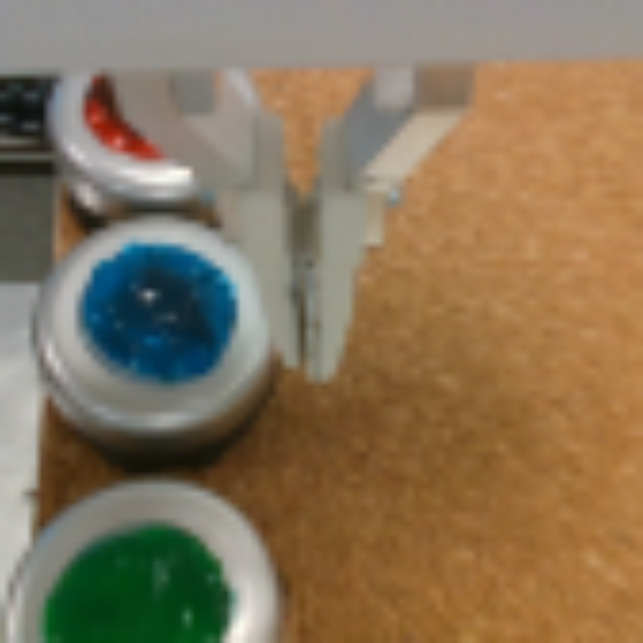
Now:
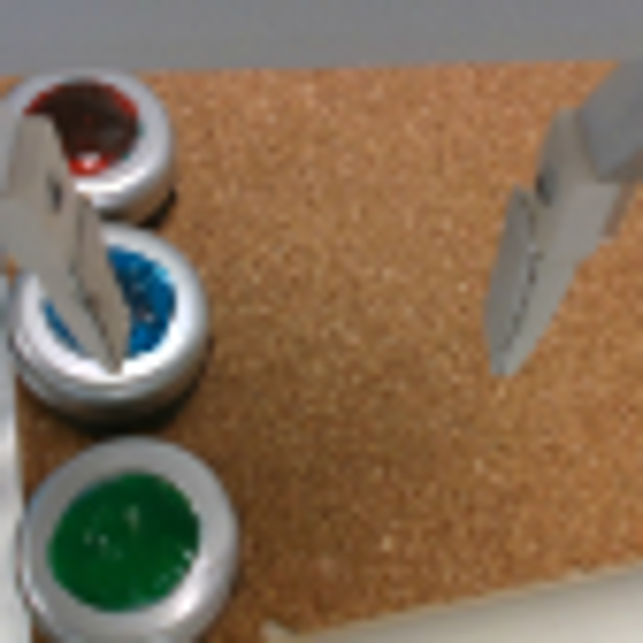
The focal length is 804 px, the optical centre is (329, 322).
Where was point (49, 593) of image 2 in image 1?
out of view
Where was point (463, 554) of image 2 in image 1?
out of view
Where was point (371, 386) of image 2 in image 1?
[465, 444]
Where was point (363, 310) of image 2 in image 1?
[464, 347]
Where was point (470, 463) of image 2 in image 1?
[584, 556]
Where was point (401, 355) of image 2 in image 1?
[507, 410]
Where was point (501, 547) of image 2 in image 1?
out of view
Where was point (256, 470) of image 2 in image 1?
[314, 532]
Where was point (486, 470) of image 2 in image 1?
[603, 568]
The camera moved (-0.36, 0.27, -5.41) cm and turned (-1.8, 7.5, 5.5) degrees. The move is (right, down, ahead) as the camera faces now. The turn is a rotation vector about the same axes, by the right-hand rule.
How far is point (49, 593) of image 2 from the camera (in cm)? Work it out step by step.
Same point in image 1: out of view, so can't triangulate
Depth: about 24.1 cm
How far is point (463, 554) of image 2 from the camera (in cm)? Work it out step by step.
Same point in image 1: out of view, so can't triangulate
Depth: about 30.0 cm
